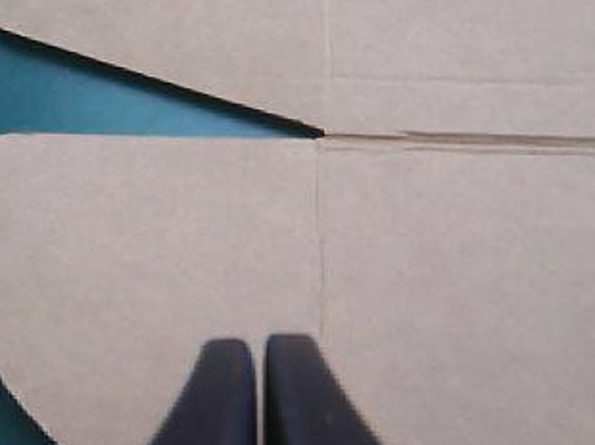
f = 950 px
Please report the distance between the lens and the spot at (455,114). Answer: 24.7 cm
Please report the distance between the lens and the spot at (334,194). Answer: 23.9 cm
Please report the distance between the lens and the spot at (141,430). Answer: 21.9 cm
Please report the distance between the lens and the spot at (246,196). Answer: 23.8 cm
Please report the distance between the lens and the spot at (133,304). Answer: 22.9 cm
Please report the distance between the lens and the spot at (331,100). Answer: 24.8 cm
